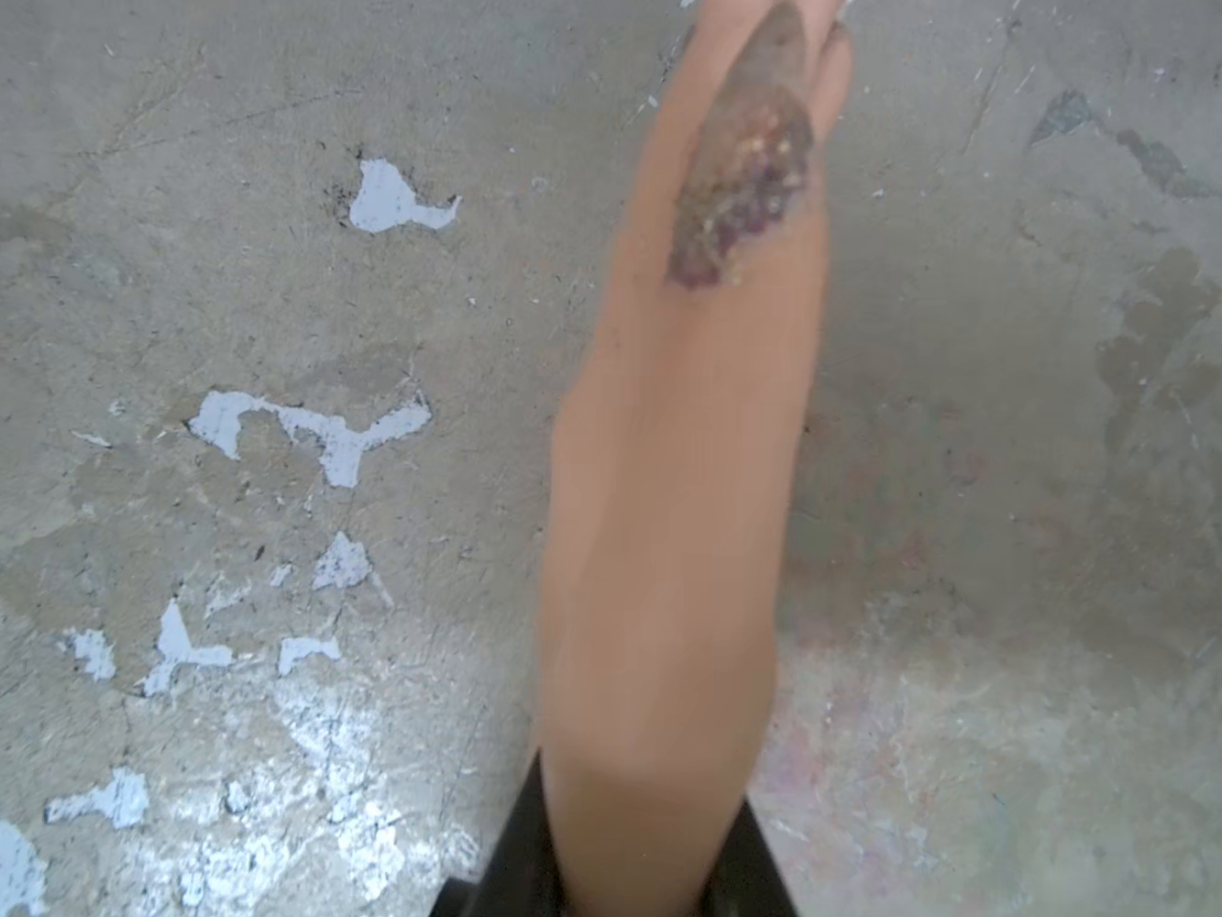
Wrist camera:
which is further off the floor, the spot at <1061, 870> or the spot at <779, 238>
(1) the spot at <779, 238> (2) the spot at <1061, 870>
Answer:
1
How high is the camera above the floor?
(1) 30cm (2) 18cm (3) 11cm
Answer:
2
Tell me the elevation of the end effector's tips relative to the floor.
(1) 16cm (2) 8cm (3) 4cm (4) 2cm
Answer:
2
